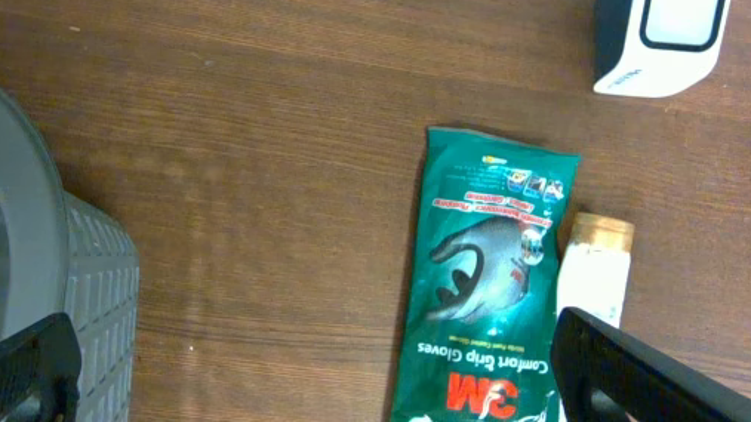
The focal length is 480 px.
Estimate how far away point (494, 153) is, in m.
0.438
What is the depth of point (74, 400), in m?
0.095
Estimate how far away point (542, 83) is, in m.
0.478
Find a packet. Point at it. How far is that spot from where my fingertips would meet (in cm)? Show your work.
Where the fingertips would meet: pixel (313, 338), depth ≈ 9.5 cm
Packet: pixel (476, 387), depth ≈ 40.4 cm
Forward = object depth - fingertip depth = 40.4 - 9.5 = 30.9 cm
Right of the fingertips ≈ 13.4 cm
Down from the fingertips ≈ 15.1 cm
Straight-line distance = √(forward² + right² + down²) = √(30.9² + 13.4² + 15.1²) = 36.9 cm
